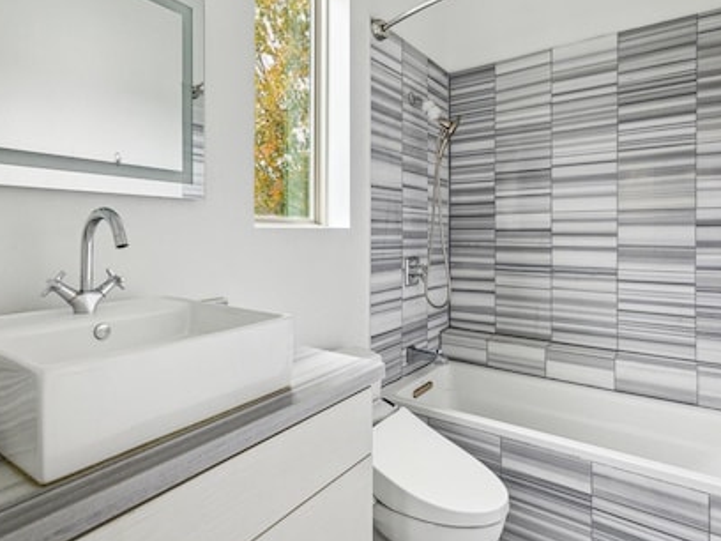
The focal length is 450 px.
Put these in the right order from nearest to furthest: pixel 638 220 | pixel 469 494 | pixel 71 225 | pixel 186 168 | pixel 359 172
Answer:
pixel 71 225, pixel 186 168, pixel 469 494, pixel 359 172, pixel 638 220

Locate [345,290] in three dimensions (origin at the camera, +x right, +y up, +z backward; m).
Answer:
(-0.07, -0.07, -1.79)

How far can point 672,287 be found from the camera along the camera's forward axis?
7.12 ft

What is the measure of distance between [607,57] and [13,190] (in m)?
2.48

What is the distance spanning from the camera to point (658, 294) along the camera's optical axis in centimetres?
220

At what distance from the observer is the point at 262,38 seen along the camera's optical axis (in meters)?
1.48

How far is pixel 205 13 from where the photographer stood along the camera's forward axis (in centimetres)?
115

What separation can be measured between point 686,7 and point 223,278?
7.53ft

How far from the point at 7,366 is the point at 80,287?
15.0 inches

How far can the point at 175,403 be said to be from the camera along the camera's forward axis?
2.06 ft

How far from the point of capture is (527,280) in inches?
98.8

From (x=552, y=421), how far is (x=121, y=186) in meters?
2.22

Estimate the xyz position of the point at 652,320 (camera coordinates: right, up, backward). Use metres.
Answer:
(1.30, -0.22, -2.22)

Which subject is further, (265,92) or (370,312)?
(370,312)

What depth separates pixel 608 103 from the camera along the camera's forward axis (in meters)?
2.26

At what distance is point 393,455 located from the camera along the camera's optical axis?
150cm

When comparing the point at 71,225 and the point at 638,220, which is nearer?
the point at 71,225

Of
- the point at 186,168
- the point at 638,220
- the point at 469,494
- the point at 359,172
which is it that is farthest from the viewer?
the point at 638,220

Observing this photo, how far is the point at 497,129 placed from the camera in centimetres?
254

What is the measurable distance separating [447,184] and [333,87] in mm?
1112

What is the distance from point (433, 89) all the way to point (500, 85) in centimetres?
36

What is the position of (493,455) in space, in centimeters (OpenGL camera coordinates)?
(50, -70, -186)
